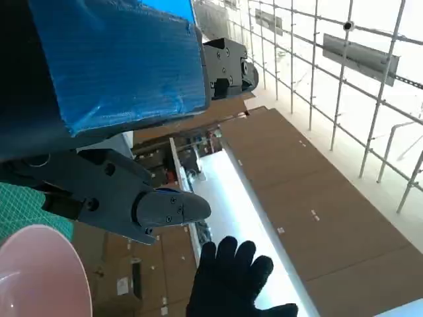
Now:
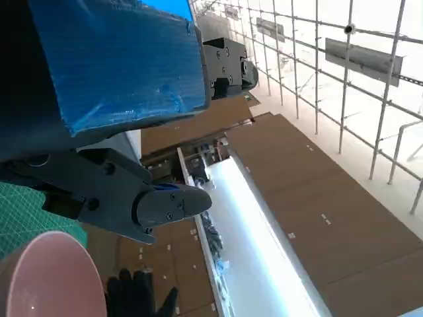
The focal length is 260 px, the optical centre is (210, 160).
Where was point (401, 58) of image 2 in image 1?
[398, 58]
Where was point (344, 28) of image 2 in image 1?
[343, 24]
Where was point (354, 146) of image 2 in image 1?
[346, 144]
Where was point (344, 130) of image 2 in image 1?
[337, 127]
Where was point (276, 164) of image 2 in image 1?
[268, 158]
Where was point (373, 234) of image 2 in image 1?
[360, 231]
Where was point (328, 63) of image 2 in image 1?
[325, 59]
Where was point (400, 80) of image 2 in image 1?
[395, 80]
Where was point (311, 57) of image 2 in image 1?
[308, 53]
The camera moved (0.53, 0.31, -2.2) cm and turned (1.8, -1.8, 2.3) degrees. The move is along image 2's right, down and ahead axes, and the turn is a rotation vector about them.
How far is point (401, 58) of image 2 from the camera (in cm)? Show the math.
Same point in image 1: (398, 58)
Lens distortion: small
Without the rotation = (398, 58) rotated by (-1.8, 1.8, -2.3) degrees = (404, 57)
Parallax in x = 404 − 401 = 3 px, too small to triangulate
Depth by eye ≈ 236.0 cm
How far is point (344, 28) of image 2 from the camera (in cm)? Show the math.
Same point in image 1: (343, 24)
Lens distortion: small
Without the rotation = (343, 24) rotated by (-1.8, 1.8, -2.3) degrees = (346, 27)
Parallax in x = 346 − 344 = 2 px, too small to triangulate
Depth by eye ≈ 282.8 cm
